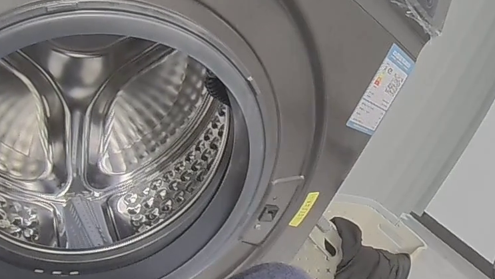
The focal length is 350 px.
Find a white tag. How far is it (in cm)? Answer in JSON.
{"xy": [375, 100], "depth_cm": 42.5}
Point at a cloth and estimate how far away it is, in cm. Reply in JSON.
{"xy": [371, 274], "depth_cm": 69.6}
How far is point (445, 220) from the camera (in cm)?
232.0
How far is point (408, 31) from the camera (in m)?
0.40
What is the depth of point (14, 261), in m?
0.29
